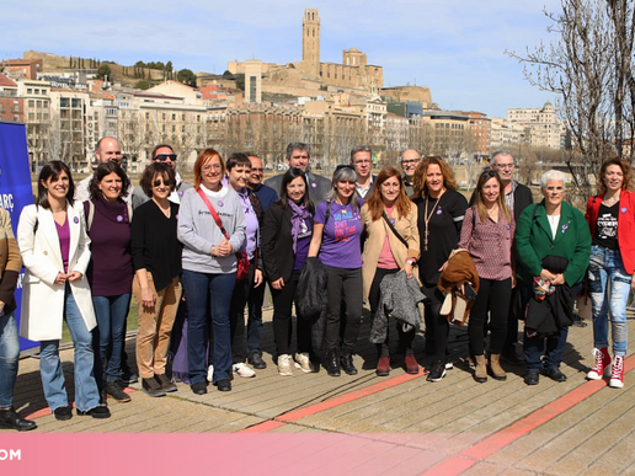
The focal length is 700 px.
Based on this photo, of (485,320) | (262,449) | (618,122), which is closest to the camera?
(262,449)

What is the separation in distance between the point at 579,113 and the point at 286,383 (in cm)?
731

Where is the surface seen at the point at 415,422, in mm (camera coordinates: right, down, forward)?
(657, 1241, 4736)

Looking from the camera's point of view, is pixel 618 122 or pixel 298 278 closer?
pixel 298 278

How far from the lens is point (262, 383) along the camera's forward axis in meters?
5.70

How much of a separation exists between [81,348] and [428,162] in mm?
3139

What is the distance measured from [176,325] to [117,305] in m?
0.67

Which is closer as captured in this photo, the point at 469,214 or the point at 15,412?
the point at 15,412

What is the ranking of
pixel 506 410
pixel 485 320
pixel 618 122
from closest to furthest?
pixel 506 410, pixel 485 320, pixel 618 122

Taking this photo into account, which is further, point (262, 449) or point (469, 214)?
point (469, 214)

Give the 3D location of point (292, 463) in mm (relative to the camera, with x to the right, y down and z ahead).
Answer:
(-145, 1287, 4005)

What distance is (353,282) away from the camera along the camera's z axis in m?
5.89

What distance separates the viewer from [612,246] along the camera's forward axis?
577 centimetres

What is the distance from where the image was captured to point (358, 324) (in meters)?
5.88

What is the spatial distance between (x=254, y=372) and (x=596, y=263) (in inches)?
117

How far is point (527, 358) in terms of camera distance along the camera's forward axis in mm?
5779

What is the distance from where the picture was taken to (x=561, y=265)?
222 inches

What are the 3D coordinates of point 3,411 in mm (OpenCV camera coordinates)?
(-2097, 1157, 4617)

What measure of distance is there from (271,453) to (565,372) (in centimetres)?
309

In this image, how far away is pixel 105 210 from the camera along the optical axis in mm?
5066

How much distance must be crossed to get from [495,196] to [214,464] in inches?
123

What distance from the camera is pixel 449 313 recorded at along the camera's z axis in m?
5.74

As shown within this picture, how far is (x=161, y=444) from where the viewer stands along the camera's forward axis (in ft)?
14.0
